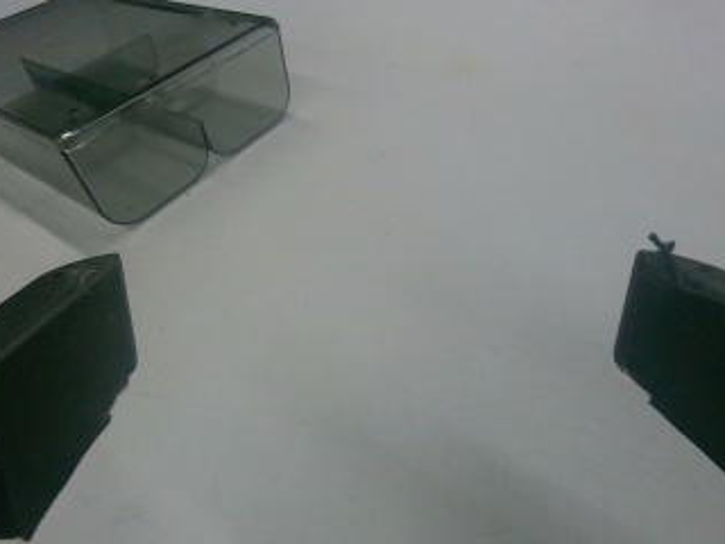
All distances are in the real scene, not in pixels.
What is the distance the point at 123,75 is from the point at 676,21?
0.339 meters

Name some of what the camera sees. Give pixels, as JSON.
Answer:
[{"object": "box", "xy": [116, 96]}]

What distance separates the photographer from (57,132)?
0.606ft

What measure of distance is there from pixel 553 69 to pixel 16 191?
0.295m

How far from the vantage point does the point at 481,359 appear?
0.155 m

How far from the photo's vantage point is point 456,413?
143 millimetres

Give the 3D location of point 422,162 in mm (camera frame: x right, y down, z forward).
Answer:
(27, -51, 228)

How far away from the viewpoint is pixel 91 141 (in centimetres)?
18.4

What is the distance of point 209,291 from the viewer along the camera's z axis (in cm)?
18.5

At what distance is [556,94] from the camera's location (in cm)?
25.9

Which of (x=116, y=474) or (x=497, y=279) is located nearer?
(x=116, y=474)

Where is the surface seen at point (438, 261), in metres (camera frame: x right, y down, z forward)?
(0.028, -0.004, 0.184)

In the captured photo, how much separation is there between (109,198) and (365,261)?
0.111m

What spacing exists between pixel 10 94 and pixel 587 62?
0.353 meters

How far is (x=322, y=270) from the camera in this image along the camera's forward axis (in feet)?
0.612

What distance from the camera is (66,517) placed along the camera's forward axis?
13.1 cm

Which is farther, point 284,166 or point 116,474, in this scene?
point 284,166
